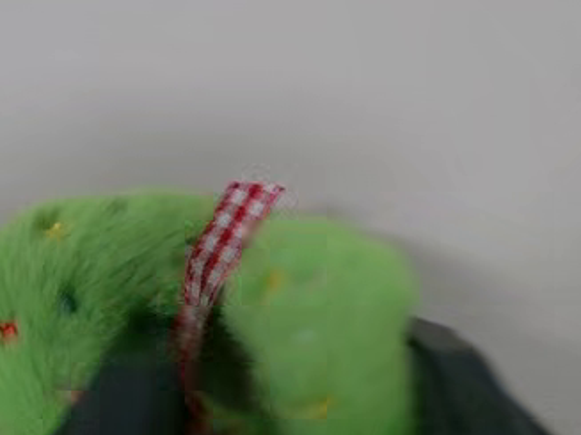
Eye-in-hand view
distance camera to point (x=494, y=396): 72 mm
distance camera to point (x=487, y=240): 109 mm
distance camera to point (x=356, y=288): 85 mm
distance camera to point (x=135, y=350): 79 mm
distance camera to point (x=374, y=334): 82 mm
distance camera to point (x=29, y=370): 84 mm
